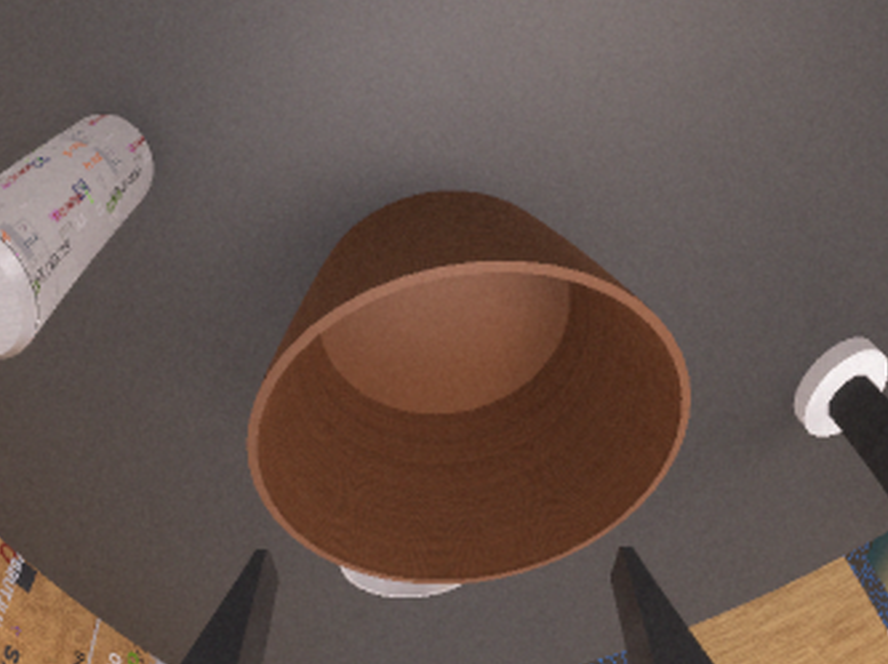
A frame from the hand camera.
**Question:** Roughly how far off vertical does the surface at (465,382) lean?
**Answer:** 90°

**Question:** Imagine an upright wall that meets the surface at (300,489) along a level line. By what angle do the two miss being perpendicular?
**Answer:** 82°

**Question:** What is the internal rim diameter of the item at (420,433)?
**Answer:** 179 millimeters

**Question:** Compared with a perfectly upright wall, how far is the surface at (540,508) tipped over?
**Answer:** 9°

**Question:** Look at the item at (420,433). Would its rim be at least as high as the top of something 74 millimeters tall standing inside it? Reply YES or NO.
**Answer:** YES

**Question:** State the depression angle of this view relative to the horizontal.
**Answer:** 55°

